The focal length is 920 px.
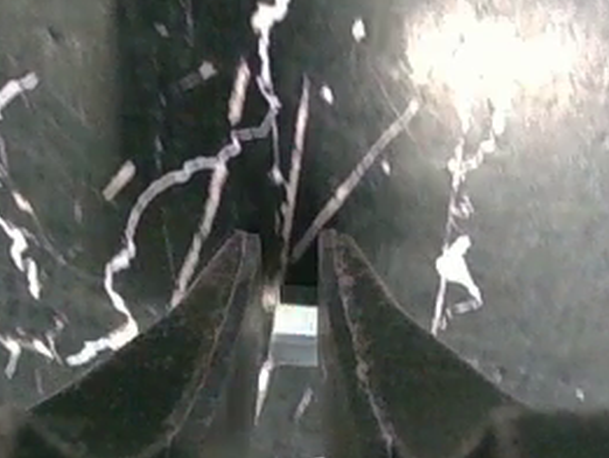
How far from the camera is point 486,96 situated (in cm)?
13.9

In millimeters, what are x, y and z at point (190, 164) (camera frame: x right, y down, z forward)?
(-18, -10, 143)

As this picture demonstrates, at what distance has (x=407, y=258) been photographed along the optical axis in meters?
0.154

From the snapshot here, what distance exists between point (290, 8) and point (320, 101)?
16 millimetres

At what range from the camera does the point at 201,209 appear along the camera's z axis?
0.486 feet

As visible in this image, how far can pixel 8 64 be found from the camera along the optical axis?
13.3cm

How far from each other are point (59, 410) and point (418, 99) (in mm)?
78

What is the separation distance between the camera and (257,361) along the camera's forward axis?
153 mm

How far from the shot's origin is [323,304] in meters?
0.152

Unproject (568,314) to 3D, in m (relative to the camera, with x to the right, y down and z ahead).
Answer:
(0.046, 0.015, 0.162)

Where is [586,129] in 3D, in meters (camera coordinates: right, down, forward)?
(0.044, -0.016, 0.142)

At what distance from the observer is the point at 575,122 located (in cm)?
14.2

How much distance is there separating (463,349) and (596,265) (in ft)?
0.090

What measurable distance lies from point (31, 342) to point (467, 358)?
77mm

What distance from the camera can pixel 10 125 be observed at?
0.456 feet

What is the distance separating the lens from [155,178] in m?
0.145

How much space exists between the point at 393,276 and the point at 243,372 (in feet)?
0.162

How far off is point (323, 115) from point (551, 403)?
7.3 centimetres
